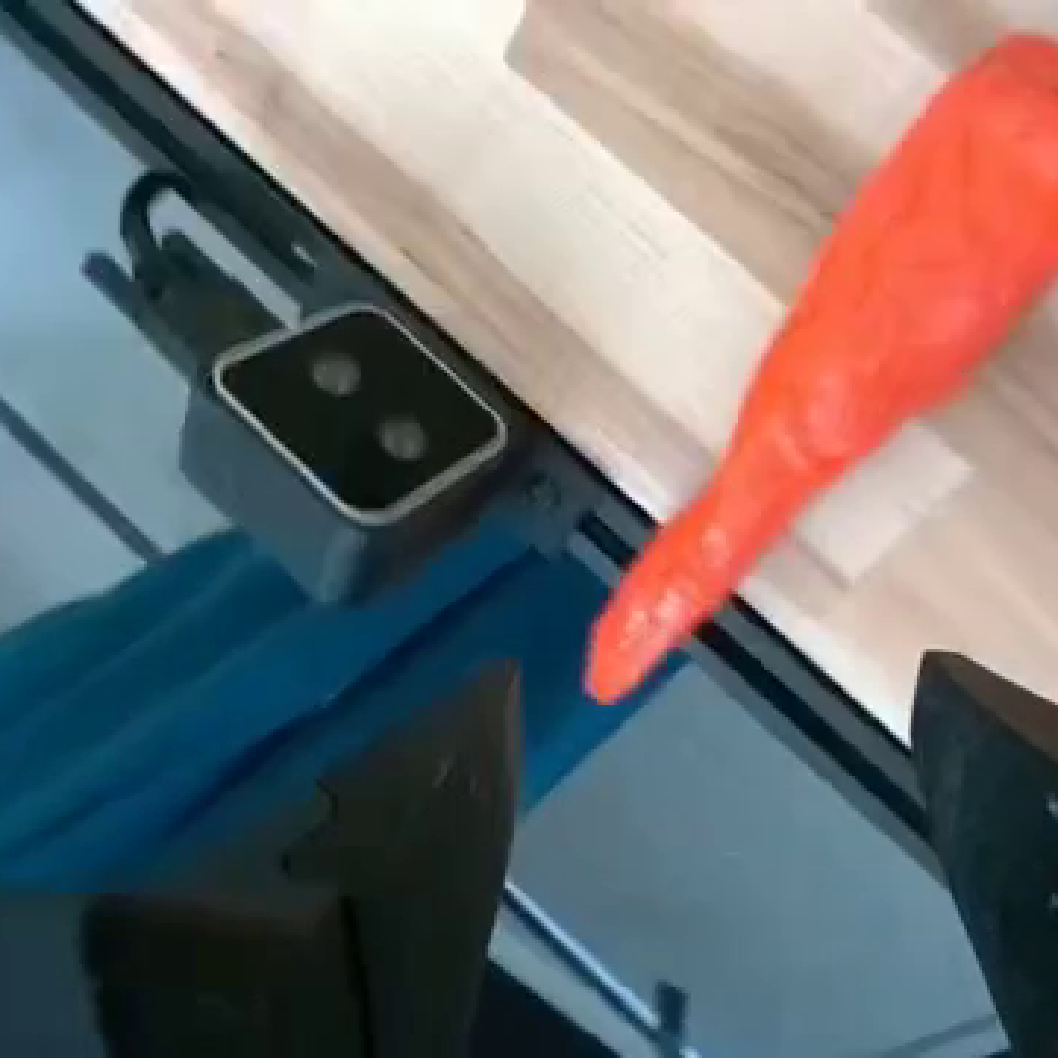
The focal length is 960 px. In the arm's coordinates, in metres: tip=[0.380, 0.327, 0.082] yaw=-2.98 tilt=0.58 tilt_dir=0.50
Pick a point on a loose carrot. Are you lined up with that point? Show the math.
Loose carrot: pixel (886, 336)
Going straight down, the gripper lands at: (937, 434)
Offset right in the image ≈ -0.003 m
Offset up in the image ≈ 0.027 m
Image right, in the arm's axes = (cos(yaw), sin(yaw)) = (cos(-2.98), sin(-2.98)) = (-0.987, -0.161)
Image up, in the arm's axes = (-sin(yaw), cos(yaw)) = (0.161, -0.987)
Move = offset right * image right + offset up * image up = -0.003 * (-0.987, -0.161) + 0.027 * (0.161, -0.987) = (0.007, -0.026) m
New position = tip + move = (0.380, 0.327) + (0.007, -0.026) = (0.387, 0.301) m
Distance to move = sqrt(0.007^2 + (-0.026)^2) = 0.027 m
Lined up (within 0.02 m)? 0.027 >= 0.02, so no
